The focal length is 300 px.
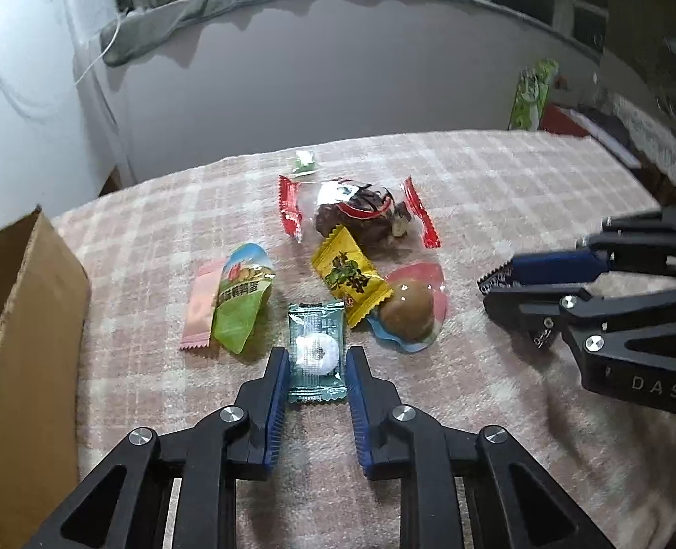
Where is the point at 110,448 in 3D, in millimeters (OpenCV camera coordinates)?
(-103, 81, 94)

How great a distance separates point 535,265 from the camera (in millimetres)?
137

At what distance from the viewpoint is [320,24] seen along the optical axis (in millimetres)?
463

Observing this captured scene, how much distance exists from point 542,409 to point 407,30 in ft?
2.382

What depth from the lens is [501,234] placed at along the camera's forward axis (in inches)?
7.06

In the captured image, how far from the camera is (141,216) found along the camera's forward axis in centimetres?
19.4

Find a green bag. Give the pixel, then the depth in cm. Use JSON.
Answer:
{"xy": [528, 93], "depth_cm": 63.8}

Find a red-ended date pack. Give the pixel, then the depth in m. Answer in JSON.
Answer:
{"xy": [358, 217], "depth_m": 0.148}

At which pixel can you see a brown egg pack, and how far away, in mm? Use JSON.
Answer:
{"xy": [407, 313], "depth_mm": 127}

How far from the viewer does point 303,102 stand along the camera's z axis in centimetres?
59.0

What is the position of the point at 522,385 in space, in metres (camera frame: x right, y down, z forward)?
(0.087, 0.051, 0.116)

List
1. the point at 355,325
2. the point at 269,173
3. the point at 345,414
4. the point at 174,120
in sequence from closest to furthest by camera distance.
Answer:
the point at 345,414 < the point at 355,325 < the point at 269,173 < the point at 174,120

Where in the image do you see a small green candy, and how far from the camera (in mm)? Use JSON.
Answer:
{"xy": [303, 161], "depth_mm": 216}

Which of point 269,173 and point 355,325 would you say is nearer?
point 355,325

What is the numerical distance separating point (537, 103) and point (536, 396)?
35.05 inches

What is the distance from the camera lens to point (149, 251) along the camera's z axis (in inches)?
6.72

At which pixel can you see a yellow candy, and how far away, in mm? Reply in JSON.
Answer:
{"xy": [350, 275], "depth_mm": 139}

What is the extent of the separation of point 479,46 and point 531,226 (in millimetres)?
696

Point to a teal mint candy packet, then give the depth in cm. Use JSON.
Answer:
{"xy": [316, 351], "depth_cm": 12.6}

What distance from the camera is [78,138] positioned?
37.7cm

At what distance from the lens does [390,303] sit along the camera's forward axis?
0.129m

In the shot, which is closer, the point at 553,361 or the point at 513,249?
the point at 553,361

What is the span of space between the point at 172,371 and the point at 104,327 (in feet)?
0.196
